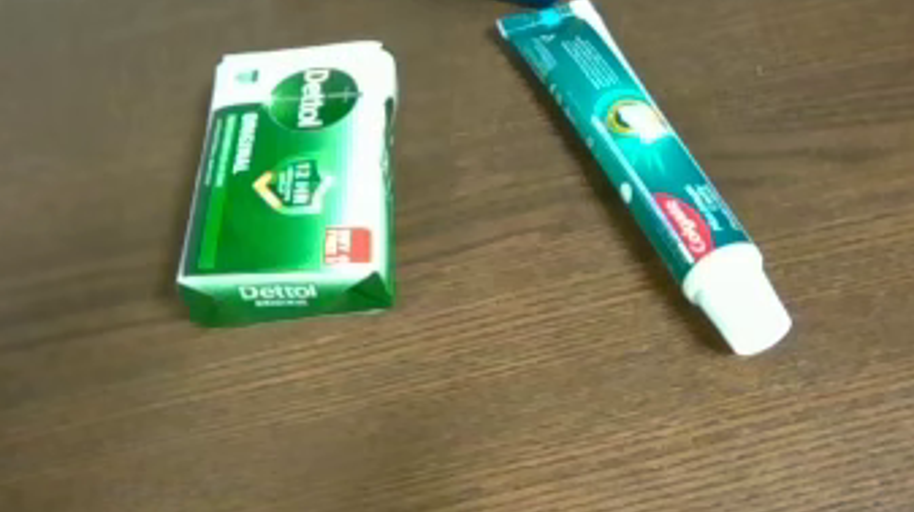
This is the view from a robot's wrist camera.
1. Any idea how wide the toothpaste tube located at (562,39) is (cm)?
Approximately 2.3 centimeters.
